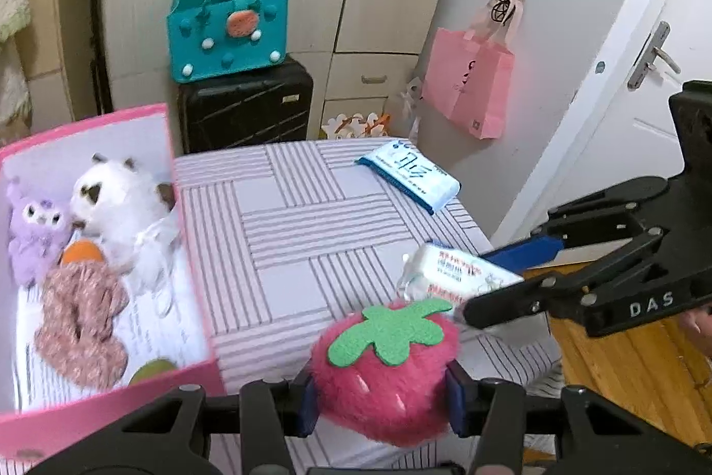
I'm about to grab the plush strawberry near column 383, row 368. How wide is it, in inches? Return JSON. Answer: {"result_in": 1.8}
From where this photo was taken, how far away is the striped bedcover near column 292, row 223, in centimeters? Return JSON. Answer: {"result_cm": 39.3}
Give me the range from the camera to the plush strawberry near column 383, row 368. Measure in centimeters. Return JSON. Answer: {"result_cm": 11.8}
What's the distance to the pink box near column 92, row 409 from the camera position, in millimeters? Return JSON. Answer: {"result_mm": 152}
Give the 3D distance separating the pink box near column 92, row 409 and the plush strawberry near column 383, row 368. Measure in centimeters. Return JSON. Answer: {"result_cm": 16.2}
